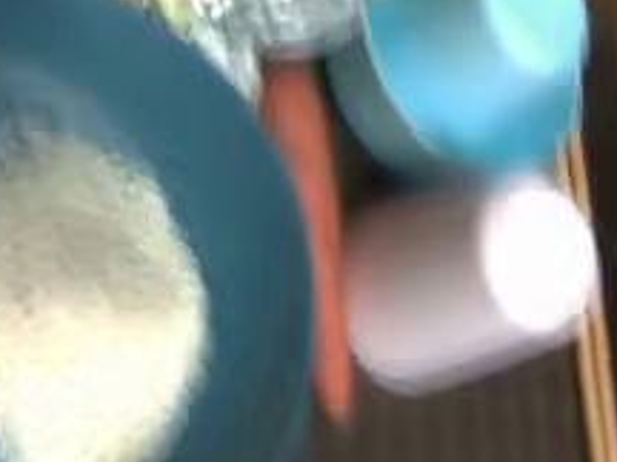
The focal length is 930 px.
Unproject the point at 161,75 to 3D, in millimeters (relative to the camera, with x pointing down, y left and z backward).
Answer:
(-55, 52, -323)

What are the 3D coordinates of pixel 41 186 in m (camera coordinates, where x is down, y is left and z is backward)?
(-0.015, 0.091, -0.314)

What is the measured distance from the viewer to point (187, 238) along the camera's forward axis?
1.093 ft

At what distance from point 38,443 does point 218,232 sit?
9.3 centimetres

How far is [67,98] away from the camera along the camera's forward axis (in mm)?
324

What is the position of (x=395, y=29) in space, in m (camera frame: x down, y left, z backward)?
(-0.079, -0.034, -0.360)

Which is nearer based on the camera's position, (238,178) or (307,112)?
(238,178)

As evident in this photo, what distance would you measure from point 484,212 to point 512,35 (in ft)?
0.233

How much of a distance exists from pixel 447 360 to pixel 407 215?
5.6 cm

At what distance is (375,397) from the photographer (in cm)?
37.3

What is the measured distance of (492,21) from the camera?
0.338 meters

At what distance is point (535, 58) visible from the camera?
0.346m

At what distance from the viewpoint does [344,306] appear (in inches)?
13.96

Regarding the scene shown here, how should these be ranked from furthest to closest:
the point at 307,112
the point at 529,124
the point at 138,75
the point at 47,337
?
the point at 529,124 > the point at 307,112 > the point at 138,75 > the point at 47,337

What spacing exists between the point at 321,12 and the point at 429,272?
0.099 metres

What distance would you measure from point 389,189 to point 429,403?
0.091 m

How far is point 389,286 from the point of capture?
0.344m

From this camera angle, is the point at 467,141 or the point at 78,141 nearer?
the point at 78,141

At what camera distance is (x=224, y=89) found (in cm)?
31.8

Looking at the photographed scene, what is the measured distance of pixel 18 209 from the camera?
0.308 m

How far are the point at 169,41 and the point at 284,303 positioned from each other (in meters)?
0.098

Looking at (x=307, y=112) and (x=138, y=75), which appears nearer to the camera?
(x=138, y=75)

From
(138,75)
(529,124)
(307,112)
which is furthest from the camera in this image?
(529,124)
